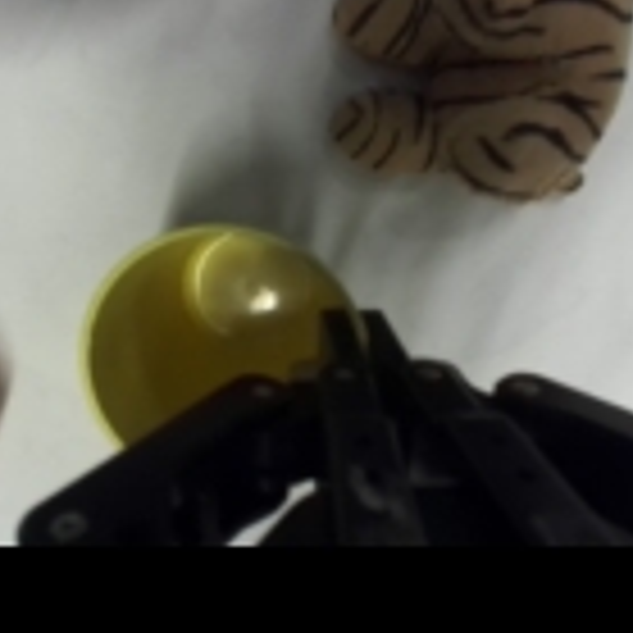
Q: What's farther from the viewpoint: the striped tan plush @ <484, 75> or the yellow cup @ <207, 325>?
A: Depth comparison of the striped tan plush @ <484, 75> and the yellow cup @ <207, 325>: the farther is the yellow cup.
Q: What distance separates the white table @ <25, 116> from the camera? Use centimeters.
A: Along the camera's viewing axis, the white table @ <25, 116> is 19.9 centimeters out.
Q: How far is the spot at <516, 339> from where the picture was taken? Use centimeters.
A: The distance between the lens and the spot at <516, 339> is 26.2 centimeters.
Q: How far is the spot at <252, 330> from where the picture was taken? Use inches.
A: The distance from the camera to the spot at <252, 330> is 8.6 inches.
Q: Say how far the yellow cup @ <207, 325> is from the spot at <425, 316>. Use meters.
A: The 3D distance between the yellow cup @ <207, 325> and the spot at <425, 316> comes to 0.098 meters.
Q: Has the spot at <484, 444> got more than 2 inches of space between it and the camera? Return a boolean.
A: True
